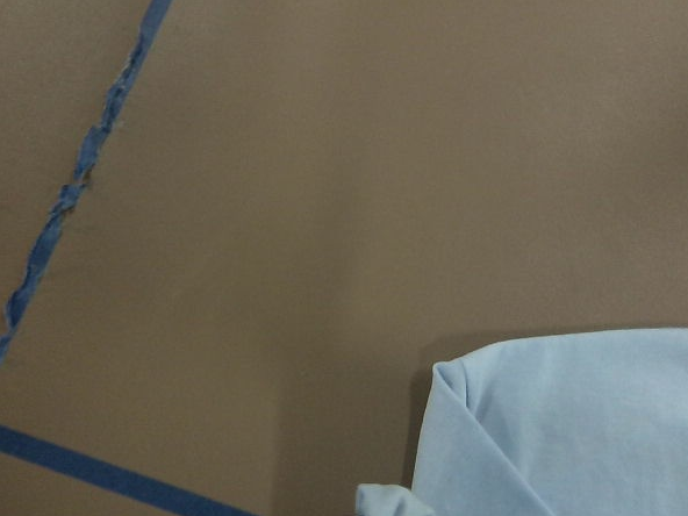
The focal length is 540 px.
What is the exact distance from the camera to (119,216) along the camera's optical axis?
0.835 ft

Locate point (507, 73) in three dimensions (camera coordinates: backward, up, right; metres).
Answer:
(-0.287, 0.097, 0.086)

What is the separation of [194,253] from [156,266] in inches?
0.72

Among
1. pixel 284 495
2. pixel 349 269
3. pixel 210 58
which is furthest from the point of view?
pixel 210 58

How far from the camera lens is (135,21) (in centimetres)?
27.9

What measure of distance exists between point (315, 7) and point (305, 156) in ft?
0.28

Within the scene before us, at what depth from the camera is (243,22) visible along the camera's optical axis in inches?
11.16

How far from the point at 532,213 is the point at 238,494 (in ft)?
0.62

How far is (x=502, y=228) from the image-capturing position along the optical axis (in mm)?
267

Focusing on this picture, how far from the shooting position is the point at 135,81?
10.68 inches

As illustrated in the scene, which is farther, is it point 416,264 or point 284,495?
point 416,264

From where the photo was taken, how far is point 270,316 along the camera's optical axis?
0.816 ft

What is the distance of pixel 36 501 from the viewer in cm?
22.2

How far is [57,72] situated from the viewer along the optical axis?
270 millimetres

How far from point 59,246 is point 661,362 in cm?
28.7

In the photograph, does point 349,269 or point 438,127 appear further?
point 438,127

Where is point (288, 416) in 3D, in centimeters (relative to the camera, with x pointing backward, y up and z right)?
(-23.9, -7.0, -2.4)

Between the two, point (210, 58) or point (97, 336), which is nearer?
point (97, 336)

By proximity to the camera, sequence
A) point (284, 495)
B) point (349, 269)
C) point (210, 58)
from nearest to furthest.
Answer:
point (284, 495), point (349, 269), point (210, 58)

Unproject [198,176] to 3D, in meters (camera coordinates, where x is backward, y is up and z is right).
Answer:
(-0.262, 0.040, -0.071)

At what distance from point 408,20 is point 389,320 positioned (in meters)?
0.16

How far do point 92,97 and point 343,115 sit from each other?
12.6cm

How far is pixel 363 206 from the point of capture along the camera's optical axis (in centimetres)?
26.5
